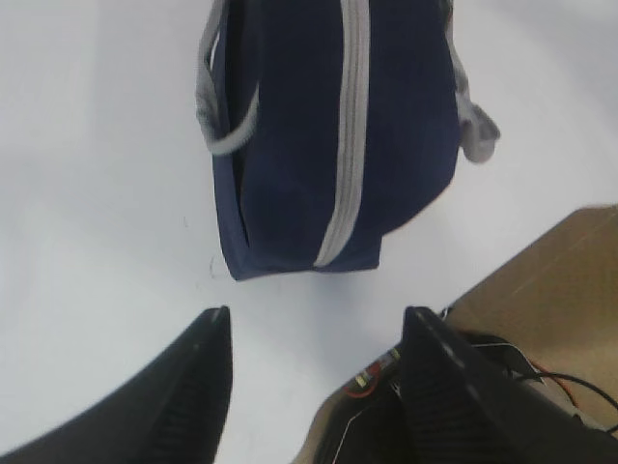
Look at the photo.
how far away is the bag at (331, 67) from the camera in this shot
Use inches. 10.1 in.
Tell me the horizontal and vertical moves to align the end effector with the bag at (331, 67). Use inches. You'd go 0.3 in right and 2.2 in up.
